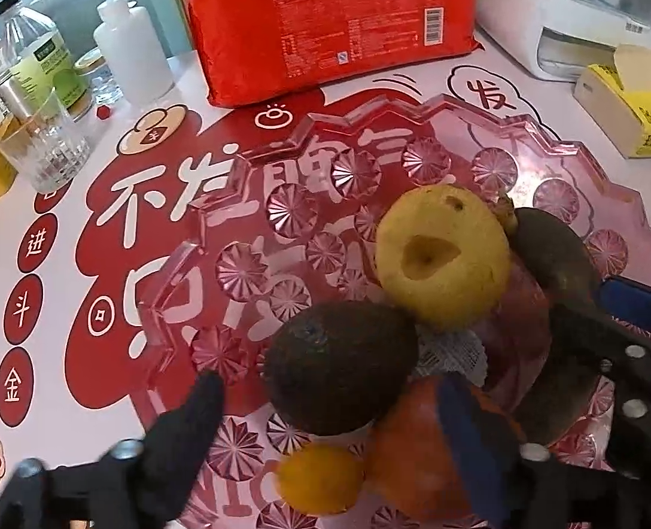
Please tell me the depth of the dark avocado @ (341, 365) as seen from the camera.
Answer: 13.4 centimeters
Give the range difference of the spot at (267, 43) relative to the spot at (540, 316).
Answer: 7.3 centimeters
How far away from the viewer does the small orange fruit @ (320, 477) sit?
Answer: 12.3 centimeters
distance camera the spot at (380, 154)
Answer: 20.5 centimeters
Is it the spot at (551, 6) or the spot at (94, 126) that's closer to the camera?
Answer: The spot at (551, 6)
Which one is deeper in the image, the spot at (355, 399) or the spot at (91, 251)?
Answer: The spot at (91, 251)
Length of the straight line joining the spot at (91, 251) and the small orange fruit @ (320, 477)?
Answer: 24.4 centimeters
